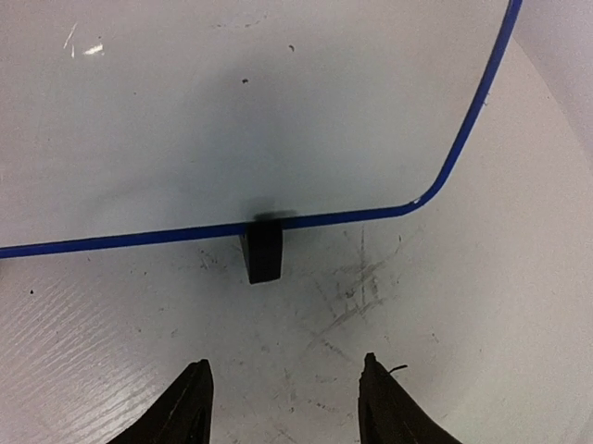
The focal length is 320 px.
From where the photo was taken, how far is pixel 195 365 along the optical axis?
0.278ft

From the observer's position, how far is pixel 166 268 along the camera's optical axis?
0.440 ft

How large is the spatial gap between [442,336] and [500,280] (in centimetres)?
6.8

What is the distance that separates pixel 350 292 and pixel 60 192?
0.443 ft

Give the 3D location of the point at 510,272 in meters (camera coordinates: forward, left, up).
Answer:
(0.191, -0.163, -0.041)

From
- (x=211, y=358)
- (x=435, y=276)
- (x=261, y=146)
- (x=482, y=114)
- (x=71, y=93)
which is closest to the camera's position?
(x=71, y=93)

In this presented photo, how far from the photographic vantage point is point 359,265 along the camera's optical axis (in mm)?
159

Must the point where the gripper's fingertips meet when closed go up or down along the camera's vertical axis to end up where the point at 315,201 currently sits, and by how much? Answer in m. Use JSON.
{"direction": "up", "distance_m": 0.057}

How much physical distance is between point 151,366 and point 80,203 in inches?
3.17

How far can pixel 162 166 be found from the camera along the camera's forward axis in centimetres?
8.9

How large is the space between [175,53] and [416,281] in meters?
0.161

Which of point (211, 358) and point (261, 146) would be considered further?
point (211, 358)

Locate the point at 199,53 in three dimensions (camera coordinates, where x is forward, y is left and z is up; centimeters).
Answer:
(6.9, 2.2, 4.0)

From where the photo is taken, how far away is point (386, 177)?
118 millimetres

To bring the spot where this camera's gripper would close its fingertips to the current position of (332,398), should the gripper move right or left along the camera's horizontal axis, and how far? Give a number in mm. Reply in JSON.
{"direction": "right", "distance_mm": 22}

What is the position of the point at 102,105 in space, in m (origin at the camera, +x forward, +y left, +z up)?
(0.070, 0.049, 0.029)

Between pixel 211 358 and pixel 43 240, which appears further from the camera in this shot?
pixel 211 358

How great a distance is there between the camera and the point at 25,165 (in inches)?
2.85

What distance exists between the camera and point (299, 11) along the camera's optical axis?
66 mm

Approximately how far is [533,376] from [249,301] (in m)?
0.243

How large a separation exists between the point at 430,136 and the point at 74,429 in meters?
0.206

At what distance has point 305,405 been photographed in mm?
137

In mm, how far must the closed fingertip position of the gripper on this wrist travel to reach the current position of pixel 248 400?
55

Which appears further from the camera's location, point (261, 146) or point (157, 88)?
point (261, 146)

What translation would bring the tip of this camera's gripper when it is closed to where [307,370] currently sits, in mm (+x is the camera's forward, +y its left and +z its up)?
(47, -9, -23)

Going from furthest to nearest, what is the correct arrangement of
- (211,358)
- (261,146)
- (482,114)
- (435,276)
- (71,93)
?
(482,114)
(435,276)
(211,358)
(261,146)
(71,93)

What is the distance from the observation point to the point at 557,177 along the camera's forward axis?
0.785ft
